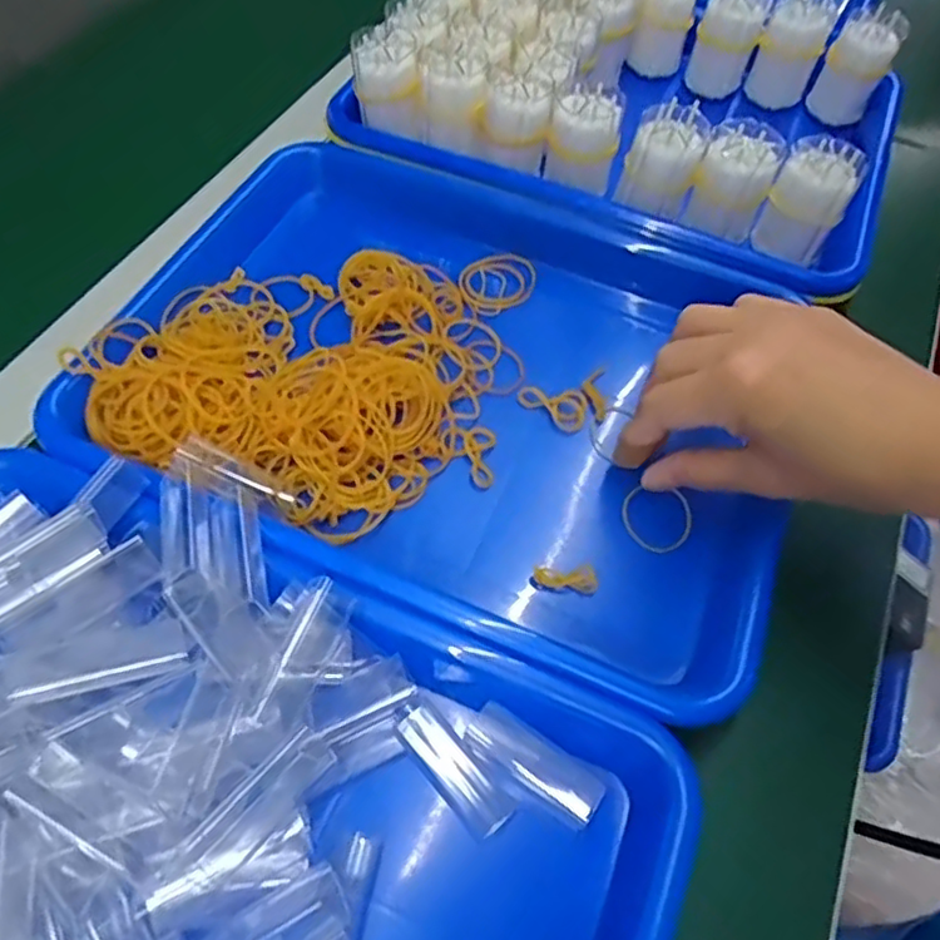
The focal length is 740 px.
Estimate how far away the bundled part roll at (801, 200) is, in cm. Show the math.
Edges: (837, 139), (778, 260)
Real span ≈ 7.5 cm
Span in the image = √((837 - 778)² + (260 - 139)²) = 135 px
Depth = focal length · real span / span in the image = 740 · 7.5 / 135 = 41.1 cm
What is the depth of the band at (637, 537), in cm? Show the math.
Edges: (621, 519), (692, 519)
Real span ≈ 3.4 cm
Span in the image = 692 - 621 = 71 px
Depth = focal length · real span / span in the image = 740 · 3.4 / 71 = 35.4 cm
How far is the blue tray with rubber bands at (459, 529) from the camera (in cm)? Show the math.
Edges: (121, 310), (772, 598)
Real span ≈ 36.1 cm
Span in the image = √((772 - 121)² + (598 - 310)²) = 712 px
Depth = focal length · real span / span in the image = 740 · 36.1 / 712 = 37.5 cm
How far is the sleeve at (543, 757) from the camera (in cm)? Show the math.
Edges: (469, 719), (598, 806)
Real span ≈ 6.0 cm
Span in the image = √((598 - 469)² + (806 - 719)²) = 156 px
Depth = focal length · real span / span in the image = 740 · 6.0 / 156 = 28.5 cm
